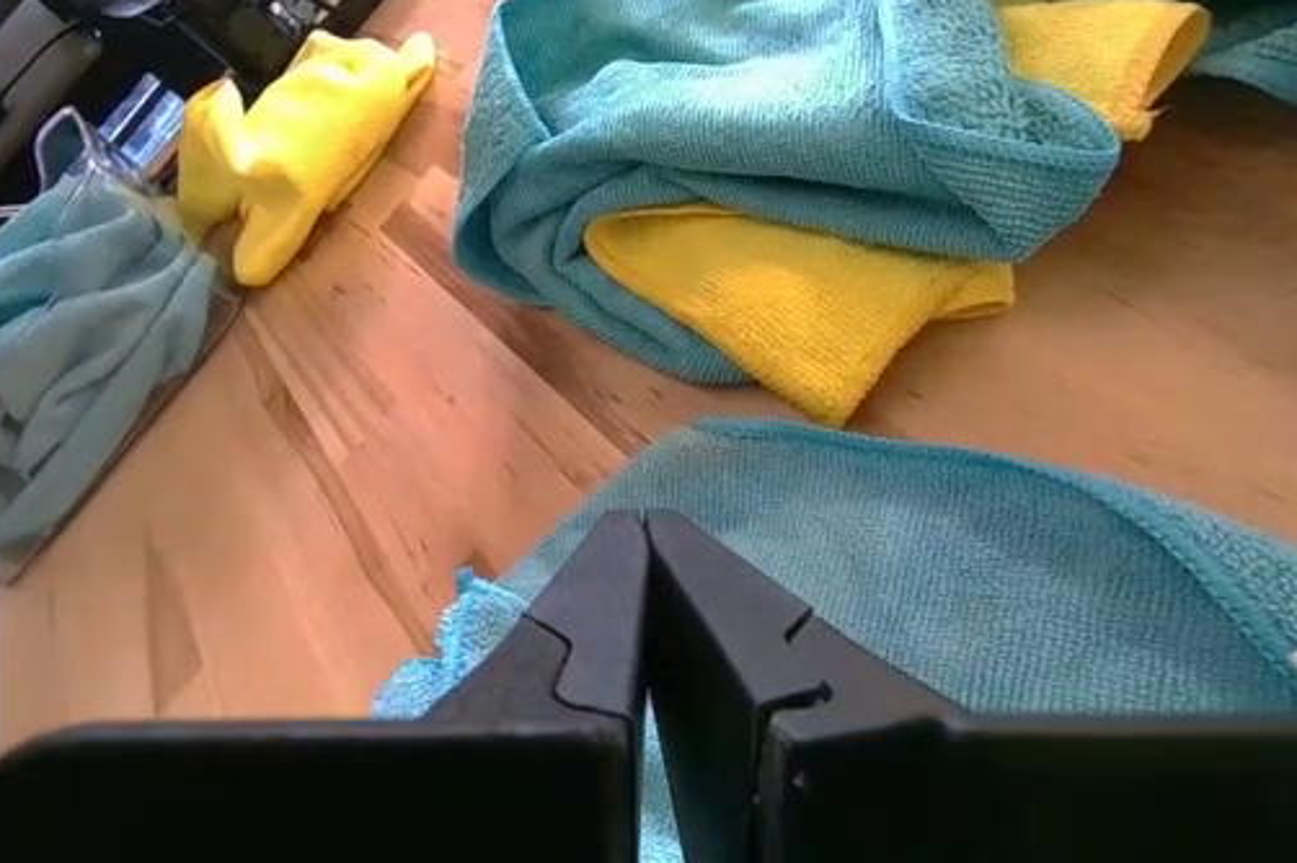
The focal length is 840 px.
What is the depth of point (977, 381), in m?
0.21
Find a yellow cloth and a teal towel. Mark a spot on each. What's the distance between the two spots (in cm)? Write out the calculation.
Yellow cloth: at (809, 301), depth ≈ 22.8 cm
Teal towel: at (809, 102), depth ≈ 22.7 cm
Difference across the image ≈ 5.4 cm
Depth difference = 22.8 - 22.7 = 0.1 cm
Total distance = √(difference across the image² + depth difference²) = √(5.4² + 0.1²) = 5.4 cm
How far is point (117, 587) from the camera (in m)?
0.42
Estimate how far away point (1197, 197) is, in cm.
20.5
